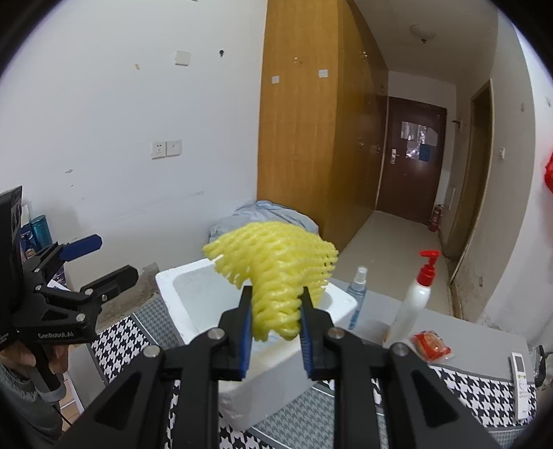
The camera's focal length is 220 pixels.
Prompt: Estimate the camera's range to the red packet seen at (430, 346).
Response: About 27cm from the camera.

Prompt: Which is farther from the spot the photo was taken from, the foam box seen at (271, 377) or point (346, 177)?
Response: The more distant is point (346, 177).

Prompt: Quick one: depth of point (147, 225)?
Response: It's about 100cm away.

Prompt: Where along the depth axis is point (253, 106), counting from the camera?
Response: It's roughly 139cm from the lens.

